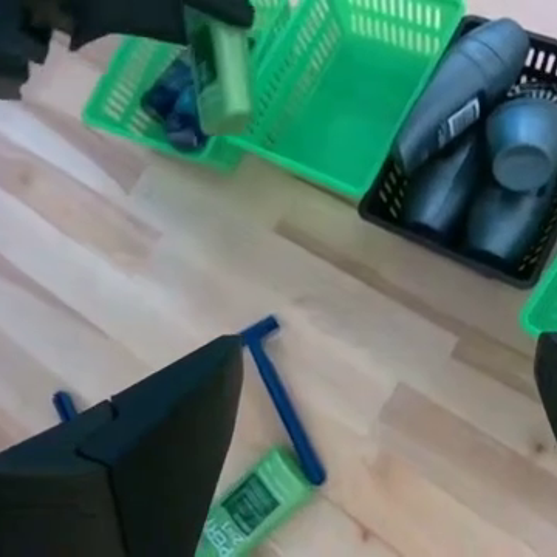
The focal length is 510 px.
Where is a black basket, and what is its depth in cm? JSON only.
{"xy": [503, 147], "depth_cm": 26.3}
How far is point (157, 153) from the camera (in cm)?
41.5
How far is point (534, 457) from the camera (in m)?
0.30
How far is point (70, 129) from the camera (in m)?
0.44
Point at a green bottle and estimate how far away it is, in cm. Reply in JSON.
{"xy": [248, 503], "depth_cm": 30.7}
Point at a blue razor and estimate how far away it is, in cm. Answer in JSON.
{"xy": [282, 398], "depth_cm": 33.5}
